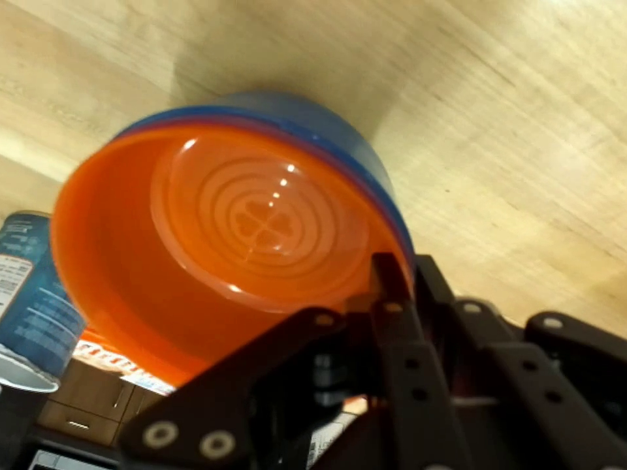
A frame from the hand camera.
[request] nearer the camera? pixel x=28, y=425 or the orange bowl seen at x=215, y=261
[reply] In the comparison between pixel x=28, y=425 and the orange bowl seen at x=215, y=261, the closer to the camera is the orange bowl seen at x=215, y=261.
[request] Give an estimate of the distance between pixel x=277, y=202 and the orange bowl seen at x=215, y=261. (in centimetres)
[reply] The estimated distance from the orange bowl seen at x=215, y=261 to pixel x=277, y=202 is 4.2 centimetres.
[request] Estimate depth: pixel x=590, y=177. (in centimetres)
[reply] The camera sees pixel x=590, y=177 at a depth of 19.6 centimetres.
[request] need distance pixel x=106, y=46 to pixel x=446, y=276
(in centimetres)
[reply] From pixel x=106, y=46 to pixel x=446, y=276 it is 20.2 centimetres.
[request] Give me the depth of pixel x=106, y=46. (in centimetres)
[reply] Pixel x=106, y=46 lies at roughly 18.8 centimetres from the camera.
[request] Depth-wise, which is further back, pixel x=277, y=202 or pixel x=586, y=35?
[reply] For pixel x=277, y=202 versus pixel x=586, y=35, the deeper object is pixel x=277, y=202.
